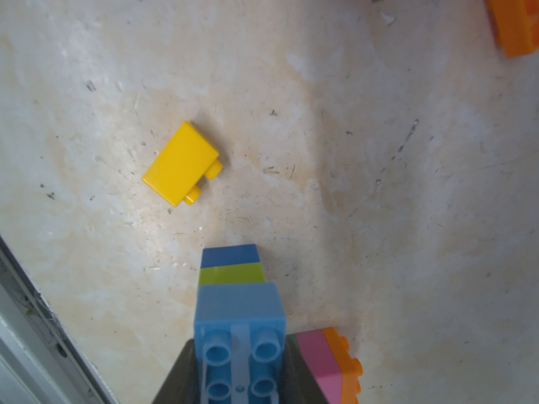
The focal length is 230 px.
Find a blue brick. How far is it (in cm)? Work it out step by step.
Pixel: (238, 254)
Endpoints: (202, 258), (258, 253)
Apparent size = √((258 - 202)² + (258 - 253)²) = 56 px
Real size ≈ 3.0 cm
Depth = focal length × real size / apparent size = 230 × 3.0 / 56 = 12.3 cm
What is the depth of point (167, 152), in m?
0.096
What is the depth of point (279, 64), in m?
0.101
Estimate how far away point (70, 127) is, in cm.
10.3
